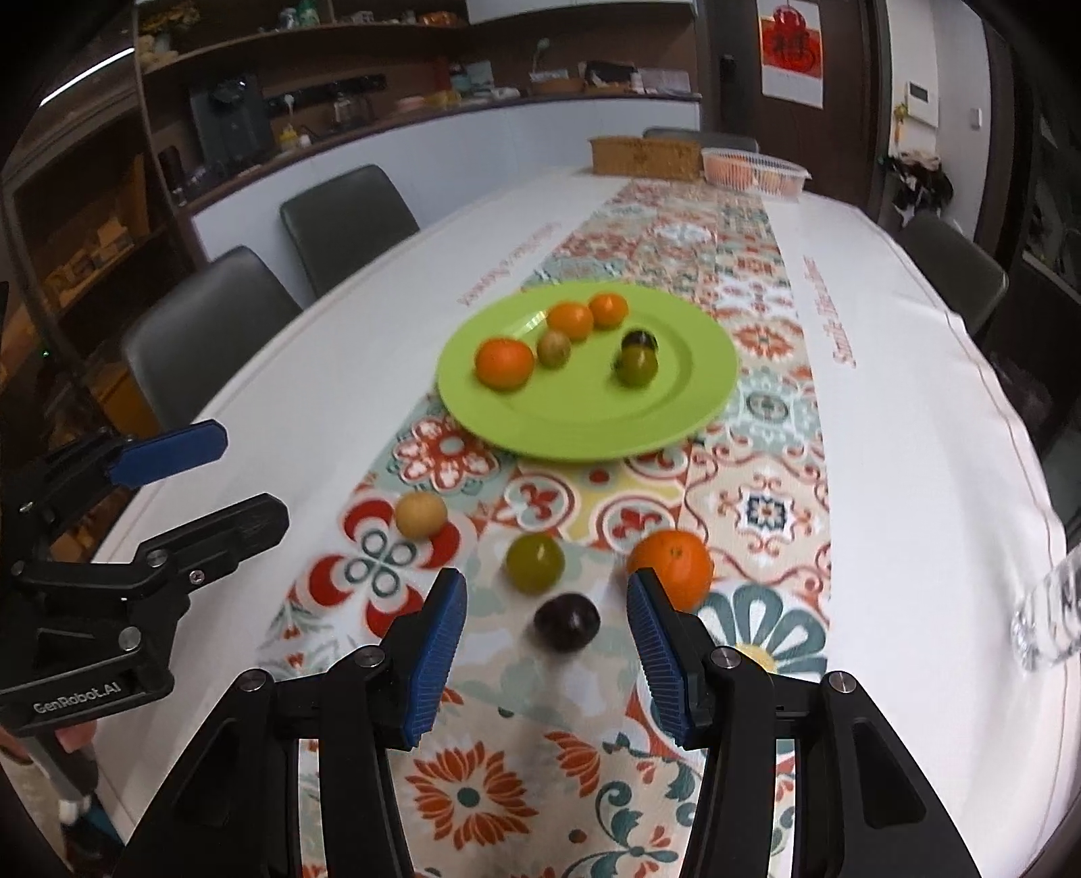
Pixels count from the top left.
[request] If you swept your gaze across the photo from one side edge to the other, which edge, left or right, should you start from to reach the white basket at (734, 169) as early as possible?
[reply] right
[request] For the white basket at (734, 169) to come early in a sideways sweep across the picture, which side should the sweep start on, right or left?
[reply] right
